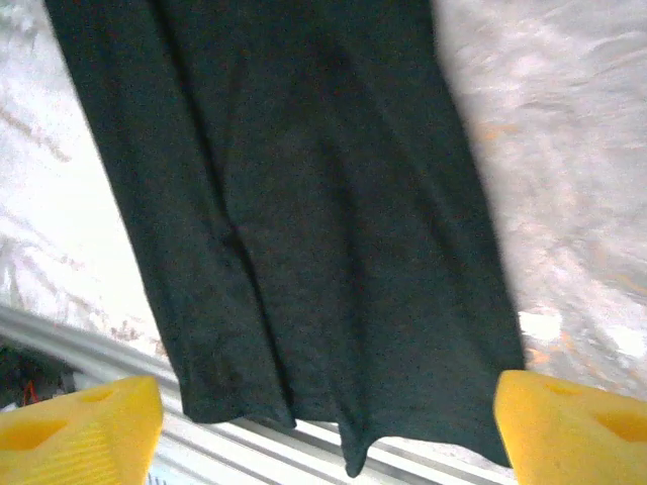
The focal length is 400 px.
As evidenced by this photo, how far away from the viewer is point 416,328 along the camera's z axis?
0.219m

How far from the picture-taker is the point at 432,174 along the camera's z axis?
19.4cm

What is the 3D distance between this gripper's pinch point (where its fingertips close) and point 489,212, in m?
0.135

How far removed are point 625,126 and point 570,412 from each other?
14.3 centimetres

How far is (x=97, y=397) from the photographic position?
7.9cm

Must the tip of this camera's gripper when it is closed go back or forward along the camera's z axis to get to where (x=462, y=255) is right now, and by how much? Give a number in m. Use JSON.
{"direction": "forward", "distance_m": 0.104}

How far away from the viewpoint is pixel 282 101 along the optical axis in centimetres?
22.0

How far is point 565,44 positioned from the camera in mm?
162

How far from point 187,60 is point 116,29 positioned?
5.9 cm

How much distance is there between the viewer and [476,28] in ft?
0.571

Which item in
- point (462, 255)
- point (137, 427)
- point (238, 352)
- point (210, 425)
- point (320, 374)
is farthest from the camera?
point (210, 425)

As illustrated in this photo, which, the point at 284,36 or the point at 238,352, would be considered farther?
the point at 238,352

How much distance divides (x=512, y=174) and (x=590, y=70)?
0.164 feet

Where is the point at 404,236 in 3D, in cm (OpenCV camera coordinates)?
(4.2, -0.3, 20.7)

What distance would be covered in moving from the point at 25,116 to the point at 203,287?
0.230 meters

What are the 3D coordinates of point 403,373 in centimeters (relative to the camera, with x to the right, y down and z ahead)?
(4.6, 7.7, 23.1)

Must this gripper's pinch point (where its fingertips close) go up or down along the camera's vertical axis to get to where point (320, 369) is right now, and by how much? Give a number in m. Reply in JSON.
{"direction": "down", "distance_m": 0.048}

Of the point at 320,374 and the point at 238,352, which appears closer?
the point at 320,374

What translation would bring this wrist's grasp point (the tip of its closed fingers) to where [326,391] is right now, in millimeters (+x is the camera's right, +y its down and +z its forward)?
(0, 64, 171)

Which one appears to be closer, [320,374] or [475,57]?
[475,57]

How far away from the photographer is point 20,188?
0.371 meters

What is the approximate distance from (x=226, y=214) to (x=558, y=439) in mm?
221

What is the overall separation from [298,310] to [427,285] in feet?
0.282

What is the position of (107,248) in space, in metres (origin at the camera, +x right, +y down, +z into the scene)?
(-0.185, 0.004, 0.334)

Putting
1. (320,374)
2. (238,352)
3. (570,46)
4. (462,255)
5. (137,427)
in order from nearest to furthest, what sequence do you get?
(137,427)
(570,46)
(462,255)
(320,374)
(238,352)

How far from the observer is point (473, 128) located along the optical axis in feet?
0.607

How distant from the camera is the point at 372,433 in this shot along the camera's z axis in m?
0.247
